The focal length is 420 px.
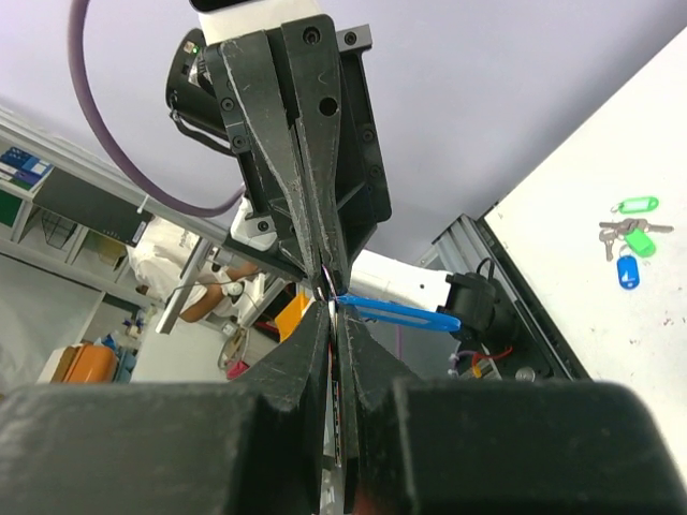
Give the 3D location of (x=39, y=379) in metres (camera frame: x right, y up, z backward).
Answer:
(-1.629, -0.664, -2.252)

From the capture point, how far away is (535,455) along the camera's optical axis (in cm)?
3.1

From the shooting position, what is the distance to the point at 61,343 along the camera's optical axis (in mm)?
2578

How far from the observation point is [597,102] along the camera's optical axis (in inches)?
29.16

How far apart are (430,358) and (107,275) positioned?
2805 mm

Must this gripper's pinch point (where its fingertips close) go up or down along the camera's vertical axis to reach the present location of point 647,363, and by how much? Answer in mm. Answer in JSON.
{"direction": "down", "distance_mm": 105}

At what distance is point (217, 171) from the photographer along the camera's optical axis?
0.74 meters

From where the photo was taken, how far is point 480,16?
0.64 meters

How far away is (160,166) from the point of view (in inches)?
28.89

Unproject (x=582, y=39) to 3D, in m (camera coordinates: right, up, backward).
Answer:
(0.388, 0.349, -0.672)

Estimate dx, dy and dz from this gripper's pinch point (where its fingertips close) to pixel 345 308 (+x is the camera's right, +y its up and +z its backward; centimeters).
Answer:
(0.4, 0.2, 1.7)

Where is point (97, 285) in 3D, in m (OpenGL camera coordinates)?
(-1.687, -0.206, -2.898)

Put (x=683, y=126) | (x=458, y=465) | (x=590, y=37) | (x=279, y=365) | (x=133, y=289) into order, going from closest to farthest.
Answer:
(x=458, y=465), (x=279, y=365), (x=683, y=126), (x=590, y=37), (x=133, y=289)

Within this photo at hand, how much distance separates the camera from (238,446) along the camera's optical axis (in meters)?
0.03

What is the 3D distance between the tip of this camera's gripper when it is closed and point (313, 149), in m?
0.07

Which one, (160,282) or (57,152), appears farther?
(160,282)

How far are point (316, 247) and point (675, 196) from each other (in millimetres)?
585

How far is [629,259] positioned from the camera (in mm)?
550

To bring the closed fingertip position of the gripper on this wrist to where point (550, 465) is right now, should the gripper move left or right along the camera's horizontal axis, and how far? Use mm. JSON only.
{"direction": "right", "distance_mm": 18}

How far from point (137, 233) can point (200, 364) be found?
2.07 meters

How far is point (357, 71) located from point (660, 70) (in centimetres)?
67.2

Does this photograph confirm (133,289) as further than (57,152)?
Yes

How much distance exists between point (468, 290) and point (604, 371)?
0.19 m

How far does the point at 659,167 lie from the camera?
1.872 ft

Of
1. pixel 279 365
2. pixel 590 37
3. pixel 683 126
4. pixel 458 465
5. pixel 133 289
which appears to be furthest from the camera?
pixel 133 289

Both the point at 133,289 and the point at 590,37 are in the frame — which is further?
the point at 133,289

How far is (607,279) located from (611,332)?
0.07 meters
